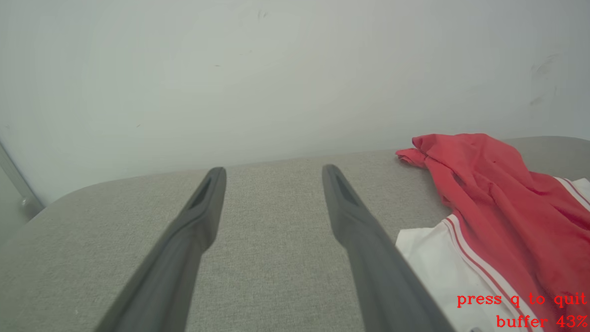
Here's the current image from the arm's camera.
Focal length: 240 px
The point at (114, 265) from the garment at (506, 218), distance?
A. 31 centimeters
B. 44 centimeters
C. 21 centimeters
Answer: B
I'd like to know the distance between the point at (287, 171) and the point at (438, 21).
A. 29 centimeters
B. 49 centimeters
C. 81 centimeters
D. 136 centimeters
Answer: B
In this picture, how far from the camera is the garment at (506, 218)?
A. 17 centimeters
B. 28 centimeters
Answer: B
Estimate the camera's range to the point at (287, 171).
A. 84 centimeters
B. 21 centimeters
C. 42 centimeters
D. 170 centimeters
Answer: C
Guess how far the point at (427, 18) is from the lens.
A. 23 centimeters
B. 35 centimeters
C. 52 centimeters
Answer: C
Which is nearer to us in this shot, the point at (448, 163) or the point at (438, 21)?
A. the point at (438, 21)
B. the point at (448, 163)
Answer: B
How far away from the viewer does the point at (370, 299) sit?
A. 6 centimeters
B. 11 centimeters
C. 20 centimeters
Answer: A
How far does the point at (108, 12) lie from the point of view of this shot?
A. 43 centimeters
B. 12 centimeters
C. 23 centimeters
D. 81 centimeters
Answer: A
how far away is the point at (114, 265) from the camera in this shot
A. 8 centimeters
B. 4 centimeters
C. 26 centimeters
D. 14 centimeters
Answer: C
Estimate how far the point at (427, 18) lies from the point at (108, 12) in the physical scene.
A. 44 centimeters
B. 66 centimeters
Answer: B
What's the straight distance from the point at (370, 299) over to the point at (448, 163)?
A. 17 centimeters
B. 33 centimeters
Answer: B
